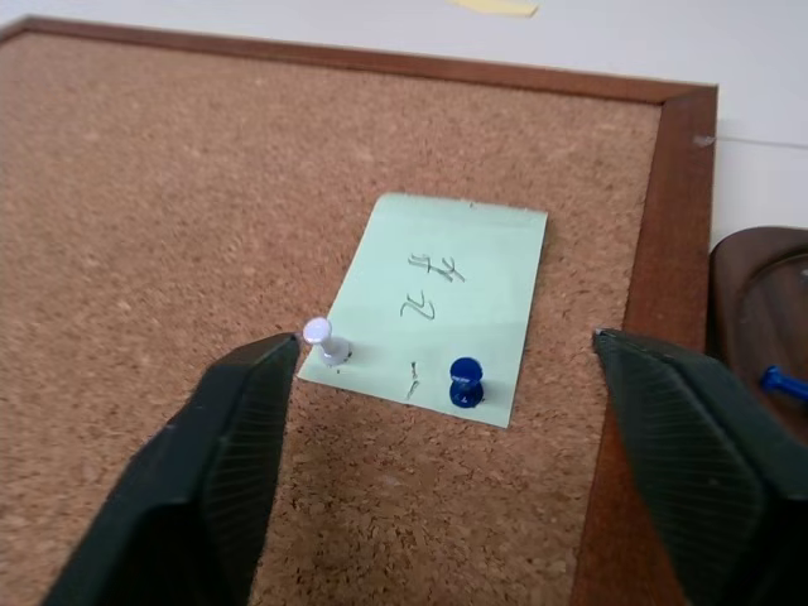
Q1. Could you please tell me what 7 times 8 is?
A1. 56

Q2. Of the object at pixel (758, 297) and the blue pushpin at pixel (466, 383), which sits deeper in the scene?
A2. the object at pixel (758, 297)

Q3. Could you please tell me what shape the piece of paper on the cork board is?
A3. The paper is roughly square.

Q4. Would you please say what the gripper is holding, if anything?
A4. Nothing, it appears empty.

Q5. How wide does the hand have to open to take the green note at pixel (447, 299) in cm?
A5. 5.1 centimetres

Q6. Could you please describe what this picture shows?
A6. A pale green note with handwriting is pinned to a wood-framed cork board by a white pushpin and a blue pushpin, with a dark brown object to the right and two black gripper fingers in the foreground.

